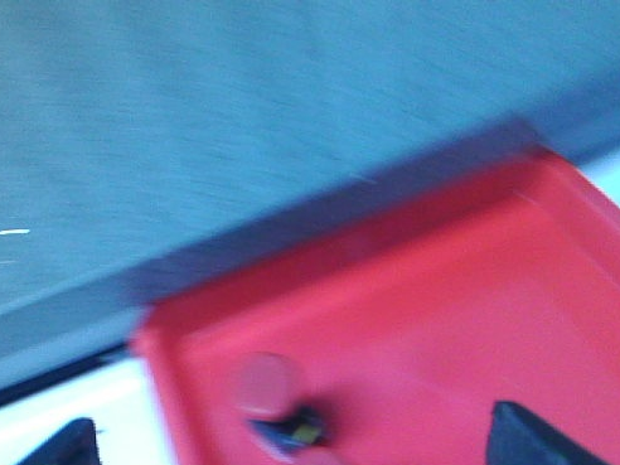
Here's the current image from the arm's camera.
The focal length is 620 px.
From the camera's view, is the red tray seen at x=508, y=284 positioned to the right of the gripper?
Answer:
Yes
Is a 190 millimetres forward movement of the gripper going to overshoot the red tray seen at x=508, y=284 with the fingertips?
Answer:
No
